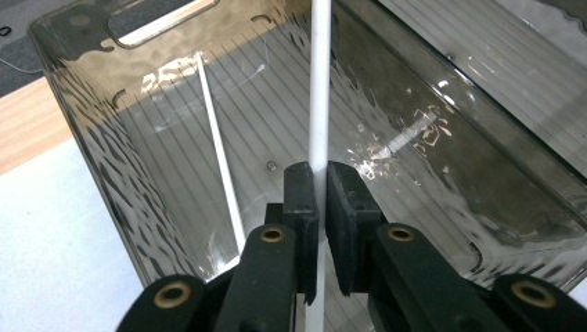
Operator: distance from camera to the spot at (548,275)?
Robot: About 11.3 cm
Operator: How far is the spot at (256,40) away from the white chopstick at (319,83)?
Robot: About 19.1 cm
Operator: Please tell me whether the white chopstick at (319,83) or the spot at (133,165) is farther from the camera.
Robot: The spot at (133,165)
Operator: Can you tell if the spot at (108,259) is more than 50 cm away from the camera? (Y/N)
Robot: N
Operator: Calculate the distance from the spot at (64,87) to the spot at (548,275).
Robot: About 24.3 cm
